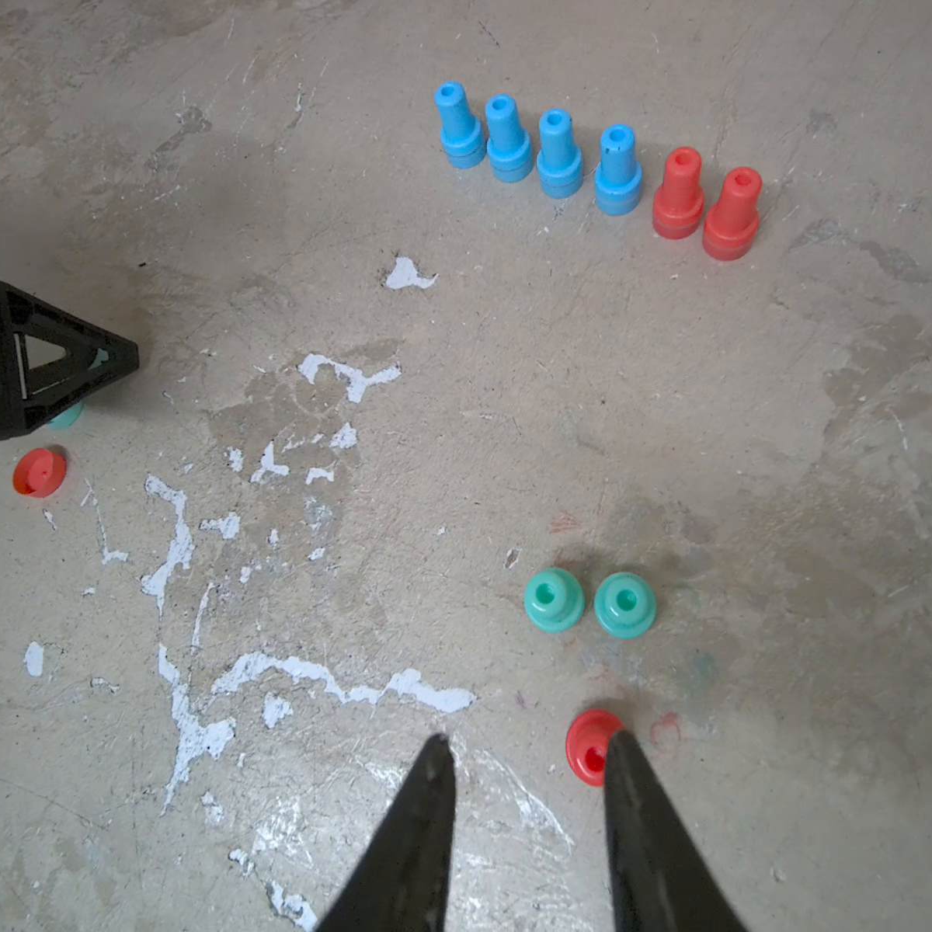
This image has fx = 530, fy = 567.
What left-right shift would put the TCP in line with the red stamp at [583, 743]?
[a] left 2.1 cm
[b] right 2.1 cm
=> b
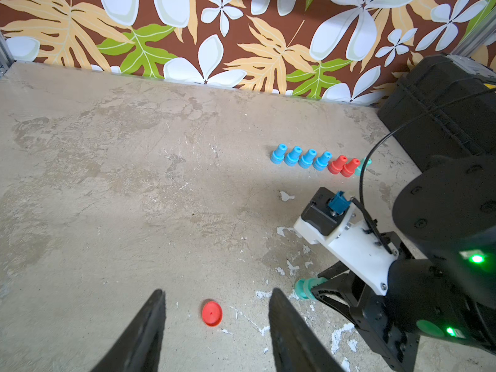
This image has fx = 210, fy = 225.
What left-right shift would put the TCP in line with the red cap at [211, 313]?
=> Left 1.0 cm
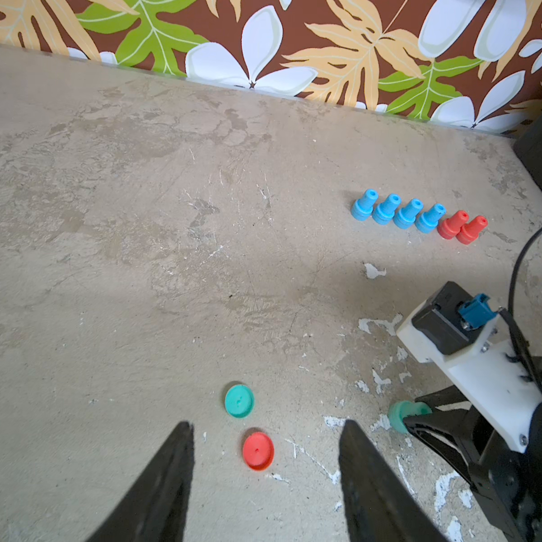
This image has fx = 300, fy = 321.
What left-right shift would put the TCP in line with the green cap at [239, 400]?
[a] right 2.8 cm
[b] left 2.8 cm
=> b
